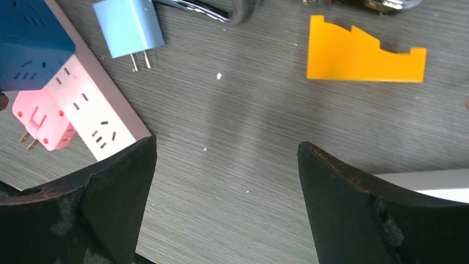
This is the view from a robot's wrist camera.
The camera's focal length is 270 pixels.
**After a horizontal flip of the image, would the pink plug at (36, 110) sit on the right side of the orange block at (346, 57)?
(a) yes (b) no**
a

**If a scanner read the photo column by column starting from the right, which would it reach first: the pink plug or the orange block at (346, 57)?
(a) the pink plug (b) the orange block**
b

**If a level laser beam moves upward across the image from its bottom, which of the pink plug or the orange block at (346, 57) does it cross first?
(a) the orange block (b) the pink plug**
b

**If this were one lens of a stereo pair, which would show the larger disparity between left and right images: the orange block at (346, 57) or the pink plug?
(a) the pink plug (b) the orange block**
b

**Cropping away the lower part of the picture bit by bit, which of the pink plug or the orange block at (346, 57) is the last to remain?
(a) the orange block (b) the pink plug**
a

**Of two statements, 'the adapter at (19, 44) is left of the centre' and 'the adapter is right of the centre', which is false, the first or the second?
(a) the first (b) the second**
b

